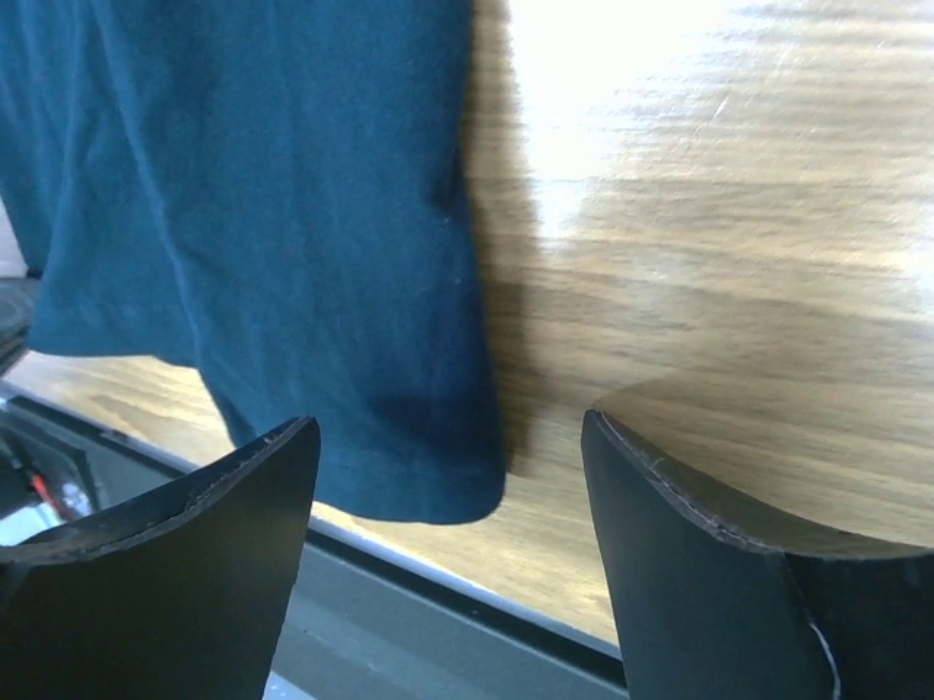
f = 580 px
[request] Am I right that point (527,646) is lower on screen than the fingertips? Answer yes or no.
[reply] Yes
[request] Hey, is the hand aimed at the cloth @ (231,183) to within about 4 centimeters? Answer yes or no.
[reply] No
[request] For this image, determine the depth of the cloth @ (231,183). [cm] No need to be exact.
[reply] About 17 centimeters
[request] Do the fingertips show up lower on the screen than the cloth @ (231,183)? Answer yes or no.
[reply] Yes
